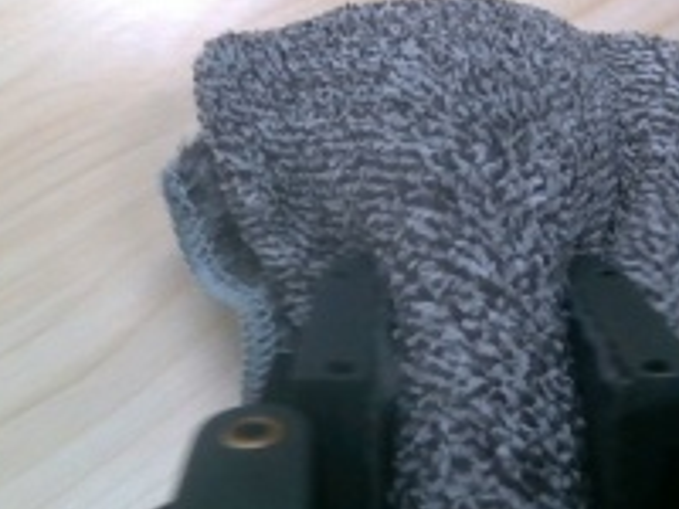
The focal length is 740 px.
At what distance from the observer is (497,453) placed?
0.073 meters

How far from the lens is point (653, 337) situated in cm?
7.3

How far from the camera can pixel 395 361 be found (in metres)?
0.078

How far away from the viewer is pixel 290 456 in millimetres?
63

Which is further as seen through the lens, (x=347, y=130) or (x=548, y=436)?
(x=347, y=130)

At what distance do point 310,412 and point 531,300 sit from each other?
0.029m

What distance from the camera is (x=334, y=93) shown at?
0.100 m

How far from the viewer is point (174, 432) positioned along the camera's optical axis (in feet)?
0.440

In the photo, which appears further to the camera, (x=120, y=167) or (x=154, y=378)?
(x=120, y=167)

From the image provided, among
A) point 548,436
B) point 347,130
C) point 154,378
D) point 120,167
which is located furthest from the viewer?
point 120,167

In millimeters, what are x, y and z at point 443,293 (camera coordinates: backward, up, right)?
(-82, -4, 12)

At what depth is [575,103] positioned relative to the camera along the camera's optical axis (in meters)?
0.101

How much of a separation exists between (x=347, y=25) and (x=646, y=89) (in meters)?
0.050

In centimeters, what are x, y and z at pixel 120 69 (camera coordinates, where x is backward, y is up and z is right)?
(-17.2, 4.2, -4.9)

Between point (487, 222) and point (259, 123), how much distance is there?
3.6 centimetres

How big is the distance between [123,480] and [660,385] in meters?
0.097

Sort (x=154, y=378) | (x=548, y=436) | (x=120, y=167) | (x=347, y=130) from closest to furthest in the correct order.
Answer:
(x=548, y=436)
(x=347, y=130)
(x=154, y=378)
(x=120, y=167)

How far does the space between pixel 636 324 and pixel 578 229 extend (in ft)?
0.065

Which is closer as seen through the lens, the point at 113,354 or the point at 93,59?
the point at 113,354

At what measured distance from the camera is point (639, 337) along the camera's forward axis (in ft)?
0.239

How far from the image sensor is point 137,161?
0.160 metres

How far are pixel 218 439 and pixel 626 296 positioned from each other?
4.7 cm

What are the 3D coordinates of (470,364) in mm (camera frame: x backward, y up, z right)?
(-78, -12, 14)
